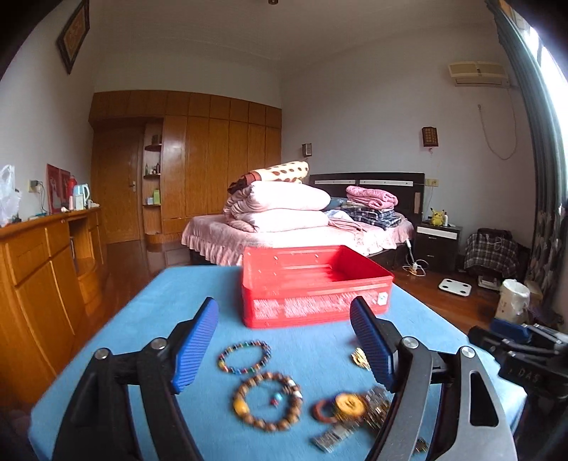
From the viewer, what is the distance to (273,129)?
394.0 centimetres

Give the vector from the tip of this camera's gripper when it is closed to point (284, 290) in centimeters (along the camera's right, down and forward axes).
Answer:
(0.0, 3.3, 16.8)

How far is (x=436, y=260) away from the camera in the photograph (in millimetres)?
1814

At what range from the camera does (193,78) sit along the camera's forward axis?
2740 millimetres

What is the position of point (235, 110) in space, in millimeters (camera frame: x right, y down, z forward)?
(-876, -2392, 3382)

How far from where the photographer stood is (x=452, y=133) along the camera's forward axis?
1.702 metres

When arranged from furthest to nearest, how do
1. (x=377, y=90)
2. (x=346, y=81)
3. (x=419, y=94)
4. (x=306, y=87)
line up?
(x=306, y=87), (x=346, y=81), (x=377, y=90), (x=419, y=94)

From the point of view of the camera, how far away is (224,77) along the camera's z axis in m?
3.068

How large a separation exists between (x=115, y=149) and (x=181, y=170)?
1415mm

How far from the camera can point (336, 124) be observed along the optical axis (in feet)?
9.856

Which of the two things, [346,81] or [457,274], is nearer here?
[457,274]

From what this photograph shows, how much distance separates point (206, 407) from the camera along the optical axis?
0.520 ft

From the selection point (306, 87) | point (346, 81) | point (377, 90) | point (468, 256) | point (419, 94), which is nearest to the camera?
point (468, 256)

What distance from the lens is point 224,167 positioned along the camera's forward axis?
3517 mm

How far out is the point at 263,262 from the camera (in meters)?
0.517

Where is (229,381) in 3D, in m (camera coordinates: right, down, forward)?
(-0.061, 0.155, 0.199)

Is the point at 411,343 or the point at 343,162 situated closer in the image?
the point at 411,343

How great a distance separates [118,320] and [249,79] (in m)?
4.519

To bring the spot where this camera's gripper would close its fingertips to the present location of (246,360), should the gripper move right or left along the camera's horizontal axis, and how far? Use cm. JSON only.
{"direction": "left", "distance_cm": 4.5}

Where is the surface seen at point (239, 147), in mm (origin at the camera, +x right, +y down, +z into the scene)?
(-805, -1688, 3597)

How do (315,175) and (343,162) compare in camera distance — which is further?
(315,175)

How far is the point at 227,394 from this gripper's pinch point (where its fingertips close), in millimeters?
146

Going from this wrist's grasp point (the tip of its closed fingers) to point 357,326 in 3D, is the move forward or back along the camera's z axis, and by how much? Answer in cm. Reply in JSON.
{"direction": "back", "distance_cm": 3.2}

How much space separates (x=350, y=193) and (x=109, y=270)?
2.688 m

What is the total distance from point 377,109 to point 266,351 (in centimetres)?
320.0

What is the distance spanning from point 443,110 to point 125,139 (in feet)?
15.598

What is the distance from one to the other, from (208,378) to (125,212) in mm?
3934
